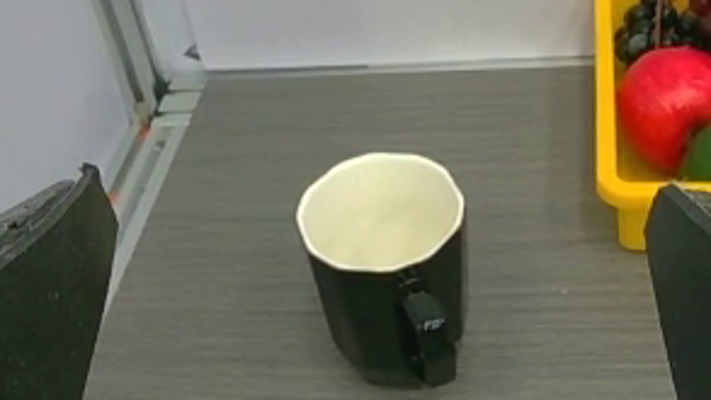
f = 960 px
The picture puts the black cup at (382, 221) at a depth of fifty-one centimetres.
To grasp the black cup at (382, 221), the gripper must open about seven centimetres.
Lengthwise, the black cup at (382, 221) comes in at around twelve centimetres.
